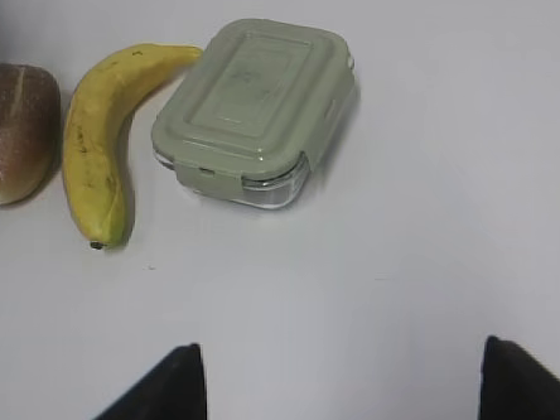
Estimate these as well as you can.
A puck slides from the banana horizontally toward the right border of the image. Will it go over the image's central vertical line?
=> yes
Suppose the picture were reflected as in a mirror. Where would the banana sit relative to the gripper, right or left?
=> right
